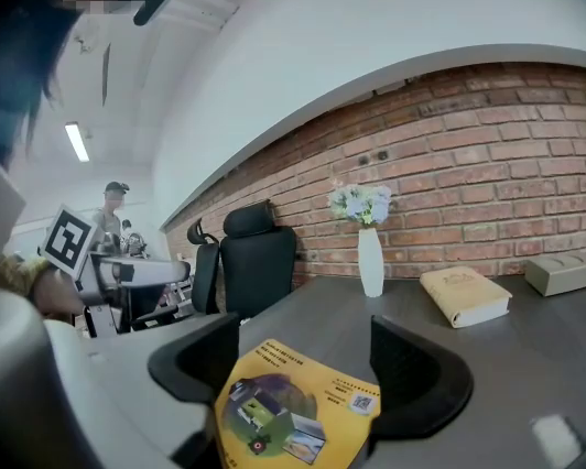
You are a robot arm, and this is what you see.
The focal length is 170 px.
How far would I have to move to get from point (x=373, y=355) to point (x=350, y=229) in a straight line?
[A] 365 mm
[B] 585 mm
B
Give me the range from the camera to point (x=360, y=231).
[A] 860 mm
[B] 253 mm
[C] 466 mm
C
Who's closer to the camera, point (x=373, y=355) or point (x=288, y=221)?
[A] point (x=373, y=355)
[B] point (x=288, y=221)
A
